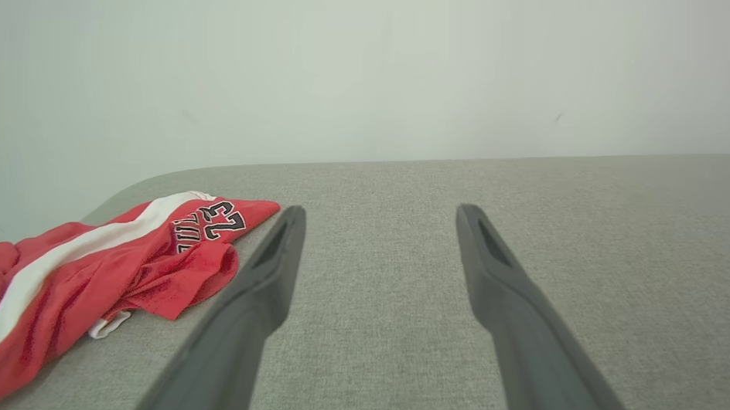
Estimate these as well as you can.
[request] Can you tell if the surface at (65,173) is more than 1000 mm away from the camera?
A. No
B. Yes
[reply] A
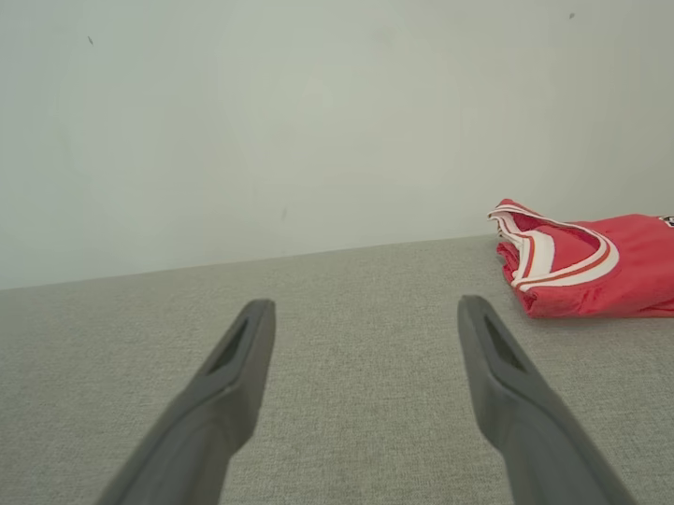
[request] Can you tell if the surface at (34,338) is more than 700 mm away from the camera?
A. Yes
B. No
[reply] B
